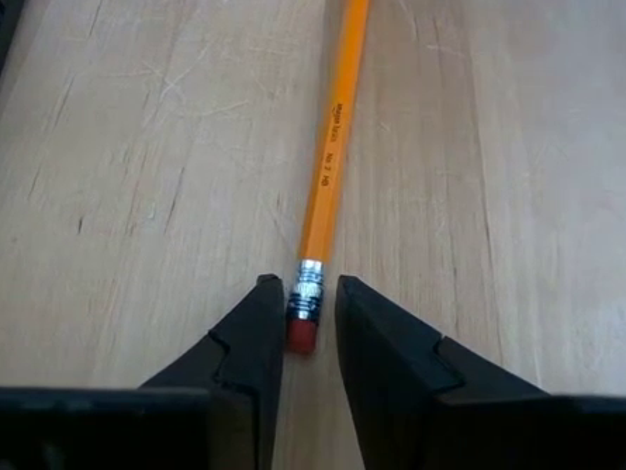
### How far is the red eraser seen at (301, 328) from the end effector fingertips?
0.016 meters.

